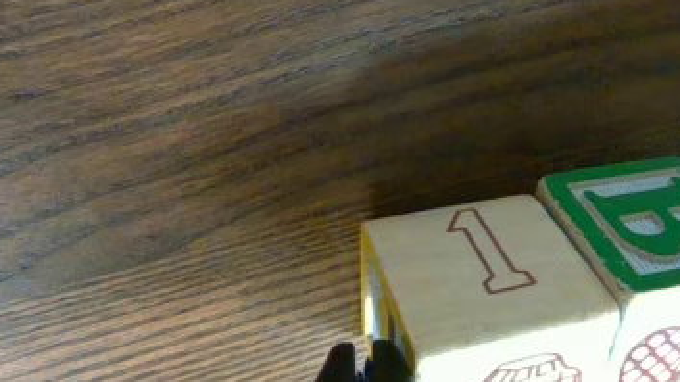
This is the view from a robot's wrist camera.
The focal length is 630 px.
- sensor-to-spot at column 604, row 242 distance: 3.7 inches
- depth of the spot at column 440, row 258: 3.8 inches
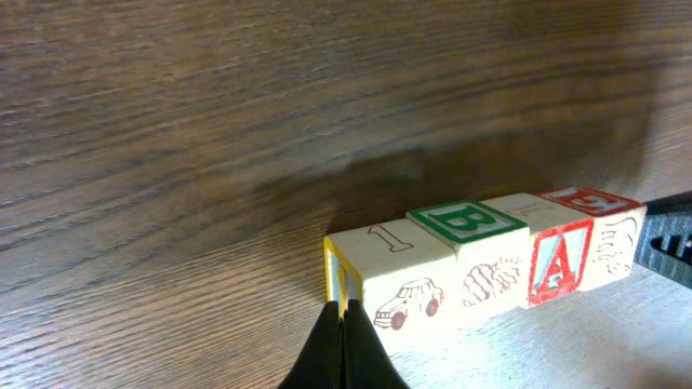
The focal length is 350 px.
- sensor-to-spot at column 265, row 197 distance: 4.1 inches
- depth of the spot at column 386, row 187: 4.7 inches
